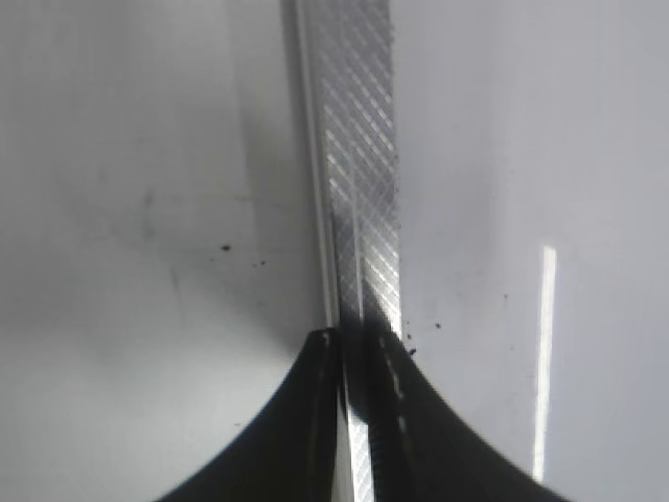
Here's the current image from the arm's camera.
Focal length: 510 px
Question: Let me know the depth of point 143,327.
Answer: 11.3 centimetres

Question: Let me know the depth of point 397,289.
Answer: 11.5 centimetres

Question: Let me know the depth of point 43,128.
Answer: 9.8 centimetres

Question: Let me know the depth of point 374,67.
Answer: 10.2 centimetres

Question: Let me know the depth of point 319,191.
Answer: 11.2 centimetres

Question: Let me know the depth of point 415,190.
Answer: 11.8 centimetres

